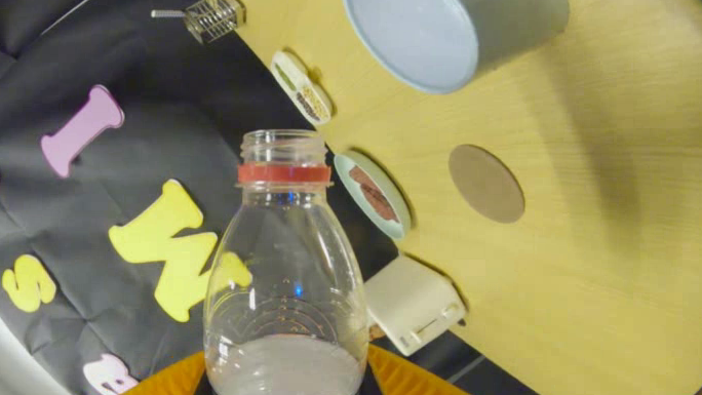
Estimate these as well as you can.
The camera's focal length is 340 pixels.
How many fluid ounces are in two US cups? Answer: 16 fluid ounces
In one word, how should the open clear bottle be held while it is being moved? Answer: Upright
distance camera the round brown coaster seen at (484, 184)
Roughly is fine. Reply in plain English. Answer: From the lens, the round brown coaster seen at (484, 184) is about 33 cm away.
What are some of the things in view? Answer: Clear bottle, letter shapes, oval dishes, brown disc, pale blue container, white box
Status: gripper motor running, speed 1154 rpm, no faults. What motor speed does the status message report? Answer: The reported motor speed is 1154 rpm.
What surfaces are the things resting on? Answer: Light wood and a black sheet
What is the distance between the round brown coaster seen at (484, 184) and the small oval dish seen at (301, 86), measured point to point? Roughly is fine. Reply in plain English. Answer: The small oval dish seen at (301, 86) lies at a distance from the round brown coaster seen at (484, 184) of about 39 cm.
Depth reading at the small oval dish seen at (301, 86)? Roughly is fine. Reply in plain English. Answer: The distance between the lens and the small oval dish seen at (301, 86) is 58 cm.
